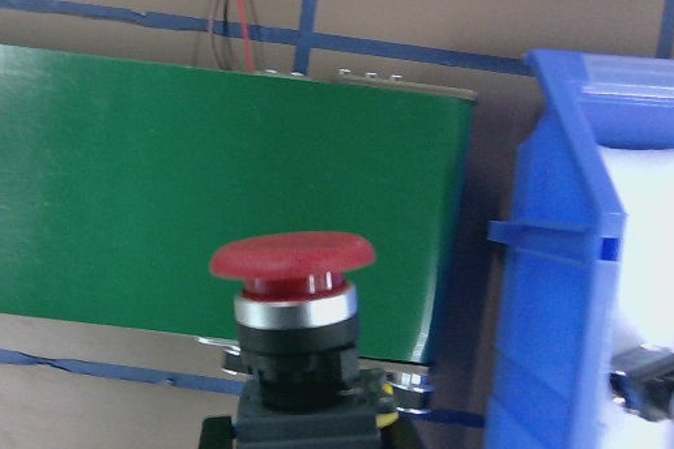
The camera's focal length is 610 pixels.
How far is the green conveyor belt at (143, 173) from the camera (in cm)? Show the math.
True span ≈ 14.7 cm
Endpoints: (125, 326), (157, 64)
Span in the image = √((157 − 125)² + (326 − 64)²) = 264 px
Distance = focal length × true span / span in the image = 610 × 14.7 / 264 = 34.0 cm
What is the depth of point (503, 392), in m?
0.384
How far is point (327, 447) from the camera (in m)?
0.142
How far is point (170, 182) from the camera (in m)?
0.340
